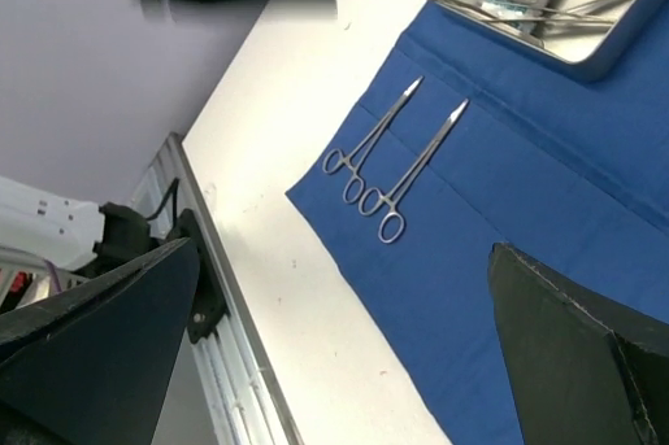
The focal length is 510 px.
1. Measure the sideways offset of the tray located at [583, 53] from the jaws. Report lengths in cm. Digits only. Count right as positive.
17.0
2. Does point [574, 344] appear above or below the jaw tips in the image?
below
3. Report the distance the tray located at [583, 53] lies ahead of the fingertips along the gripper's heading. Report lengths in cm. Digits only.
23.6
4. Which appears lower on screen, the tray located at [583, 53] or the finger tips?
the finger tips
